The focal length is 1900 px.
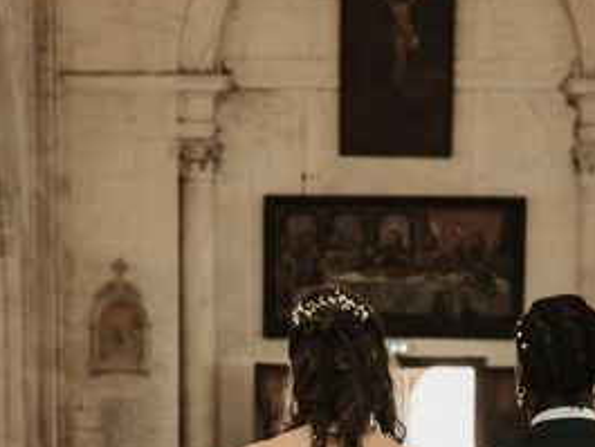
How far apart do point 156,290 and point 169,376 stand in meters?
0.95

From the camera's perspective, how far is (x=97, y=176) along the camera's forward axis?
836 inches

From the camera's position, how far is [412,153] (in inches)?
843

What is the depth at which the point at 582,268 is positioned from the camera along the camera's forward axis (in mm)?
21032

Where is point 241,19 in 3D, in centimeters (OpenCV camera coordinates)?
(-64, -232, 2158)

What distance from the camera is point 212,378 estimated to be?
2123cm

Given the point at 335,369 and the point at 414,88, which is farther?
the point at 414,88

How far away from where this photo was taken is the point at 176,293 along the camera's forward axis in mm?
21055

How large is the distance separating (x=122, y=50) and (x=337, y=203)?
116 inches

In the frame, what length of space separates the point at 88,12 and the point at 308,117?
2729 mm

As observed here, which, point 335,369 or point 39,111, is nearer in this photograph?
point 335,369

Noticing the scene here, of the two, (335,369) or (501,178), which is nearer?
(335,369)

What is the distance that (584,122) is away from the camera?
68.7ft

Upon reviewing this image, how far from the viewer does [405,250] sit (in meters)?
21.3

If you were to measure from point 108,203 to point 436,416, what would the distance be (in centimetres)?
434

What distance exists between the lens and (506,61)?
21.4m

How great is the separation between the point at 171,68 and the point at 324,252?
8.77ft

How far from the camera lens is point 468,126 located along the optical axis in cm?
2144

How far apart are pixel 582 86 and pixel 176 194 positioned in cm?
465

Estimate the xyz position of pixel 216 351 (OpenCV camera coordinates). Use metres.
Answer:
(-0.90, 1.43, 21.42)

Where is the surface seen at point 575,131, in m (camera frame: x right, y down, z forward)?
(3.12, -1.03, 21.15)
